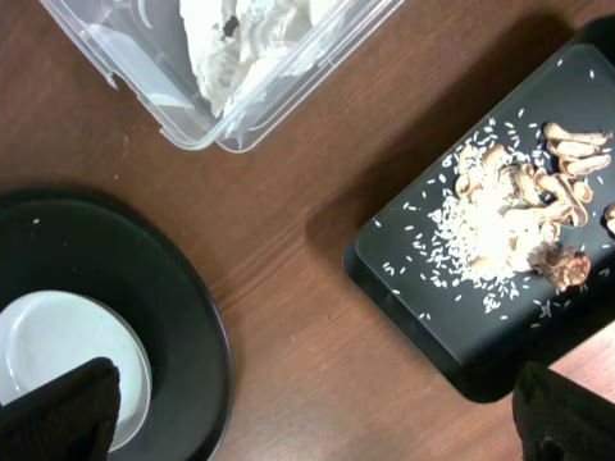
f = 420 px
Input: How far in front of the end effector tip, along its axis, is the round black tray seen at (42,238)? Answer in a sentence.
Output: Ignoring sideways offset, the round black tray seen at (42,238) is ahead of the fingertips along the gripper's axis by 12.1 inches.
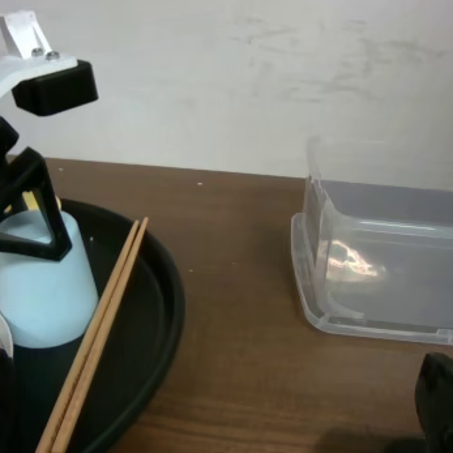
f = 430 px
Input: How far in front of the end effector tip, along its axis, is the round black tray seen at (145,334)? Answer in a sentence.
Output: Ignoring sideways offset, the round black tray seen at (145,334) is ahead of the fingertips along the gripper's axis by 7.5 inches.
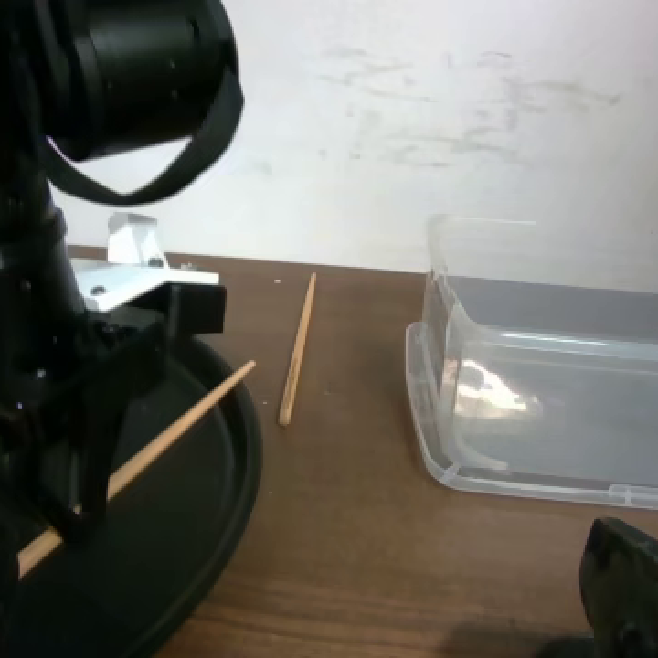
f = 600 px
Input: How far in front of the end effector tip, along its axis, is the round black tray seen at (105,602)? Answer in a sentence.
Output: Ignoring sideways offset, the round black tray seen at (105,602) is ahead of the fingertips along the gripper's axis by 4.8 inches.
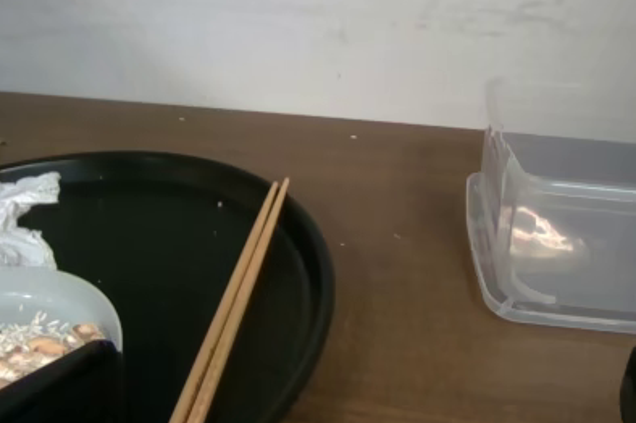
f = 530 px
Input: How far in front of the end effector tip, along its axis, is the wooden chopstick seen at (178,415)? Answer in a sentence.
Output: Ignoring sideways offset, the wooden chopstick seen at (178,415) is ahead of the fingertips along the gripper's axis by 4.6 inches.
